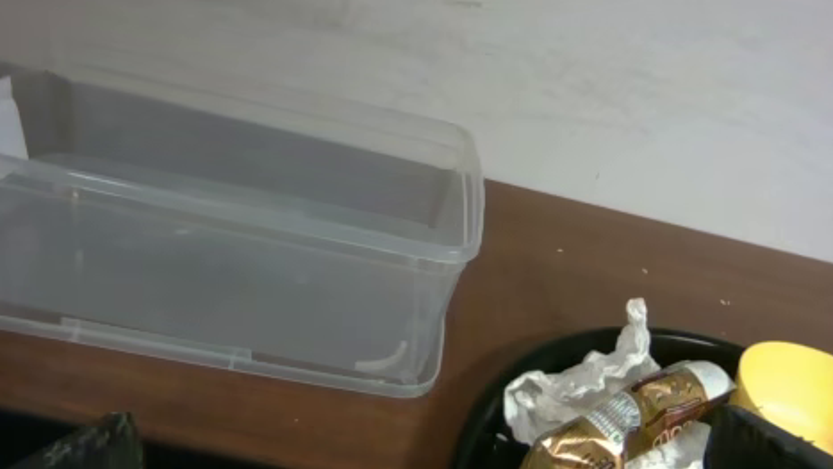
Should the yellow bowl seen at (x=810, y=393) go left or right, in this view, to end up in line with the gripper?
Left.
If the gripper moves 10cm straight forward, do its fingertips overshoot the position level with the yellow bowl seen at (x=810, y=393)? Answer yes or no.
No.
